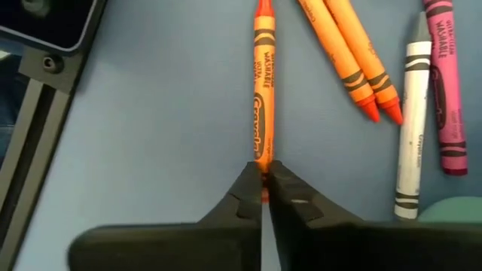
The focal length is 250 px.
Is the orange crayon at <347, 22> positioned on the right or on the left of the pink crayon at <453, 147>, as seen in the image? left
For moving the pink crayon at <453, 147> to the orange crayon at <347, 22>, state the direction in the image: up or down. up
